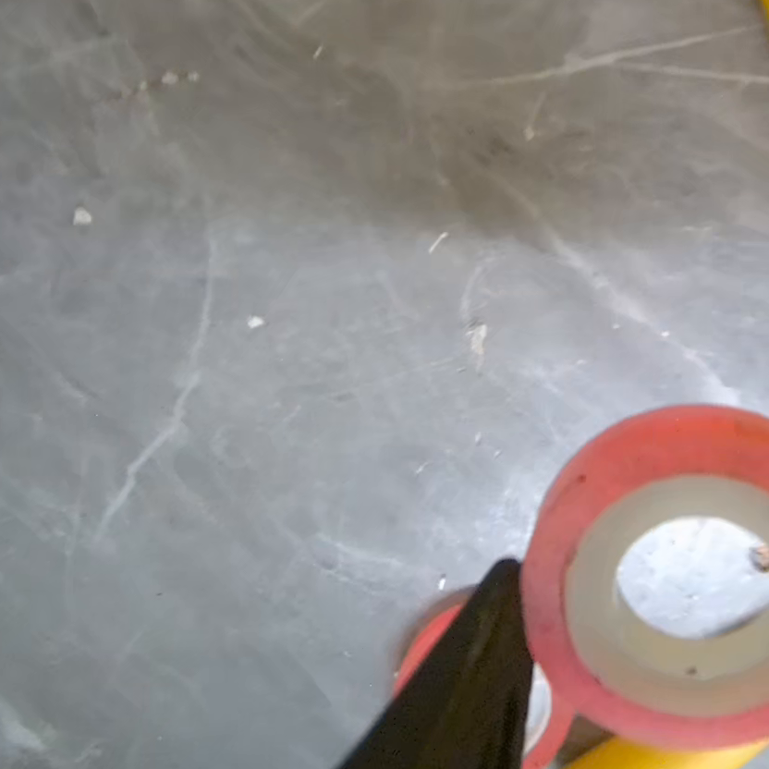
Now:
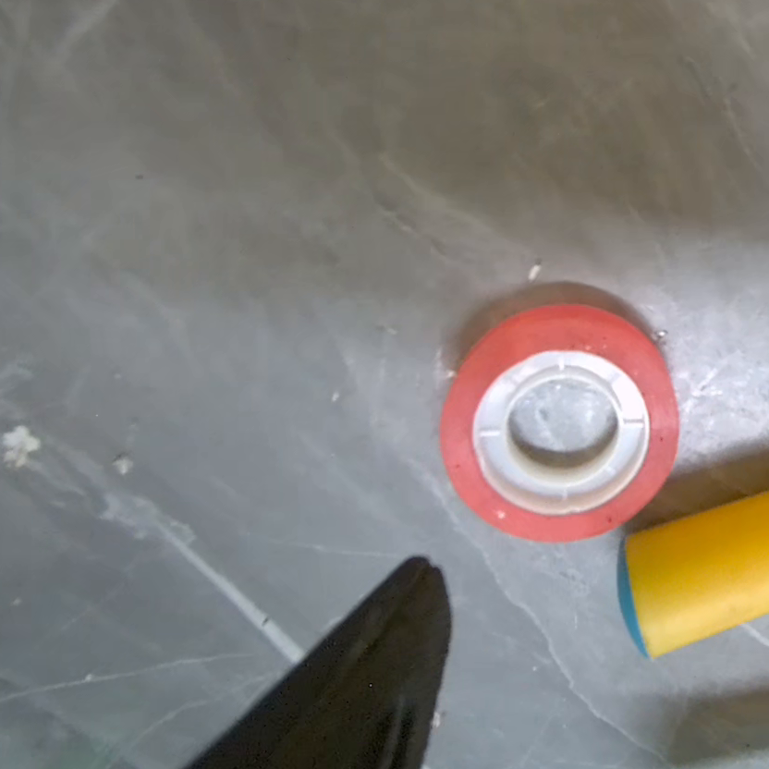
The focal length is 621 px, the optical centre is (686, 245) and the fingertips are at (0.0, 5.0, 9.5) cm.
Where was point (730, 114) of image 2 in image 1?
[557, 436]
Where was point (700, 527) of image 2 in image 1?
[604, 754]
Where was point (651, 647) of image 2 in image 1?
out of view
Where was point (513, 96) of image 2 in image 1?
[400, 469]
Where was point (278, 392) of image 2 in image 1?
[273, 720]
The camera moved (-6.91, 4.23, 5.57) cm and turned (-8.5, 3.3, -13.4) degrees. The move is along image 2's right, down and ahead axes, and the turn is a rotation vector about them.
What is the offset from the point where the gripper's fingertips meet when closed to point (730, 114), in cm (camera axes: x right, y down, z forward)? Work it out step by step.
Match in image 1: (557, 436)
Lens distortion: small
Corrected for the turn = (557, 436) rotated by (8.5, -3.3, 13.4) degrees = (494, 304)
Shift in x = 494 - 730 = -236 px
Pixels from centre = 494 - 686 = -192 px
Depth = (focal length * move right - pixels from centre * move ahead) / shift = (621 * (-6.91) - (-192) * 5.57) / (-236) = (-4291.11 - (-1069.44)) / (-236) = -3221.67 / (-236) = 13.7 cm
Right of the camera ≈ 1.0 cm
Down from the camera ≈ -2.7 cm
From the fingertips = (right, down, depth) - fingertips = (1.0, -2.7, 13.7) - (0.0, 5.0, 9.5) = (1.0, -7.7, 4.2) cm
Would the fingertips close on that exact spot? no
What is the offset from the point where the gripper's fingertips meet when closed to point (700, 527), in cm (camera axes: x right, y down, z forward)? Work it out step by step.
Match in image 1: (604, 754)
Lens distortion: small
Corrected for the turn = (604, 754) rotated by (8.5, -3.3, 13.4) degrees = (481, 589)
Shift in x = 481 - 700 = -219 px
Pixels from centre = 481 - 686 = -205 px
Depth = (focal length * move right - pixels from centre * move ahead) / shift = (621 * (-6.91) - (-205) * 5.57) / (-219) = (-4291.11 - (-1141.85)) / (-219) = -3149.26 / (-219) = 14.4 cm
Right of the camera ≈ 0.3 cm
Down from the camera ≈ 6.1 cm
From the fingertips = (right, down, depth) - fingertips = (0.3, 6.1, 14.4) - (0.0, 5.0, 9.5) = (0.3, 1.1, 4.9) cm
Would the fingertips close on that exact spot? no
